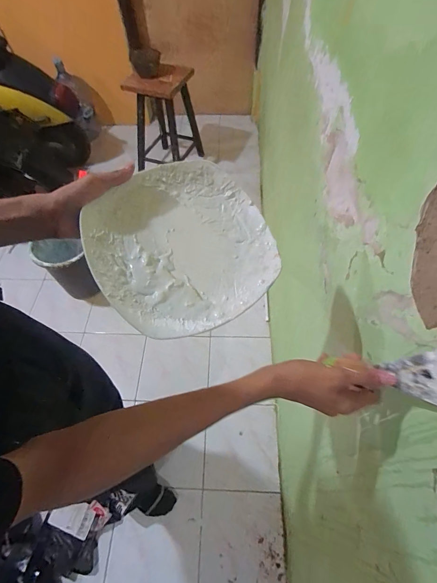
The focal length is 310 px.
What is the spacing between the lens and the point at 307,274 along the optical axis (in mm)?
1631

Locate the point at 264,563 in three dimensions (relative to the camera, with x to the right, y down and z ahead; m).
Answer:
(0.147, 0.874, 0.980)

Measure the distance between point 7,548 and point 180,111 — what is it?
2.496 metres

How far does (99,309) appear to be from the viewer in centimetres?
151.7

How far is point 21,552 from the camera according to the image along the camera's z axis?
959 millimetres

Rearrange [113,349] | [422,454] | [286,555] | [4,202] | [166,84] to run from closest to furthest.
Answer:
1. [422,454]
2. [4,202]
3. [286,555]
4. [113,349]
5. [166,84]

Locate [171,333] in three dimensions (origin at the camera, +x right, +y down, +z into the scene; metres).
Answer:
(-0.055, 0.049, 0.357)

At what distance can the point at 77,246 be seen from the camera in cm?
146.0

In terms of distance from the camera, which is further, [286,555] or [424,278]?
[286,555]

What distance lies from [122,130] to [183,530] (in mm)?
2689

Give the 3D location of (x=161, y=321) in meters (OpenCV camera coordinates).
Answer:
(-0.068, 0.036, 0.365)

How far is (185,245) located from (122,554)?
3.665 ft

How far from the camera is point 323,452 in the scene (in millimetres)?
661

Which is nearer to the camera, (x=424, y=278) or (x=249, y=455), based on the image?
(x=424, y=278)

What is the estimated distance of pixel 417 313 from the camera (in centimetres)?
35.5

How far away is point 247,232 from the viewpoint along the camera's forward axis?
1.437 feet

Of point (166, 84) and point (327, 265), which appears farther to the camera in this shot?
point (166, 84)

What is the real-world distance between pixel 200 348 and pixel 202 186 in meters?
1.109

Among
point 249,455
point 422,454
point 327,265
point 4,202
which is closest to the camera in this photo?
point 422,454

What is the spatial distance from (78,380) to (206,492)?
70.3cm

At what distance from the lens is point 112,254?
39.0 cm

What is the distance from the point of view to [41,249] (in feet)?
4.593

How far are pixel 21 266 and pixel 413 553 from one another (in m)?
1.855
